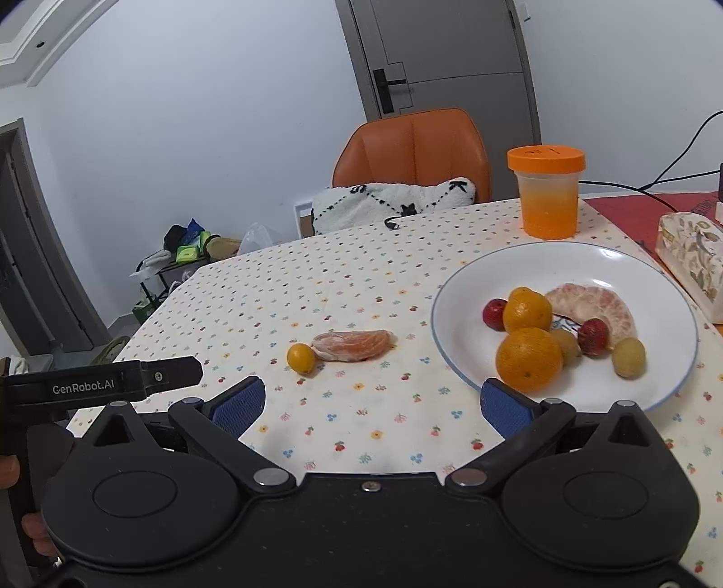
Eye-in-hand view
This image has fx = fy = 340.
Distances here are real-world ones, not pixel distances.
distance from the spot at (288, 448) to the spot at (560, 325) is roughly 22.9 centimeters
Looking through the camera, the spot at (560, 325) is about 24.3 centimeters away.
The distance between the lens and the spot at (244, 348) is 33.7 centimeters.
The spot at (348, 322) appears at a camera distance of 33.2 centimeters.
